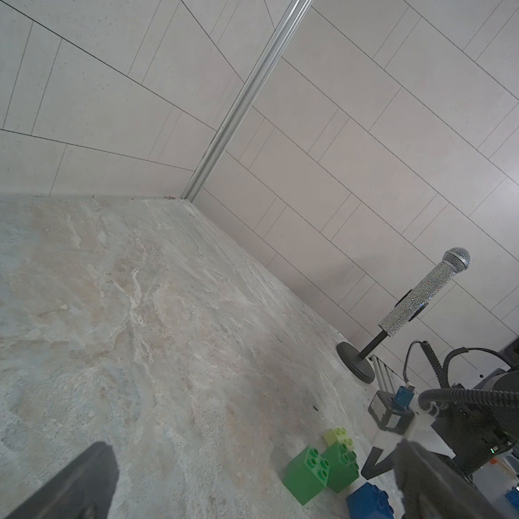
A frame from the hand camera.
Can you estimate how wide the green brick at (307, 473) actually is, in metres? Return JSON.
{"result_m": 0.048}
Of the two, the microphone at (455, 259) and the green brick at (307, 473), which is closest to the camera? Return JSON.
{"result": "green brick"}
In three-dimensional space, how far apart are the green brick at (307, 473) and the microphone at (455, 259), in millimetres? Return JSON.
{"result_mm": 495}
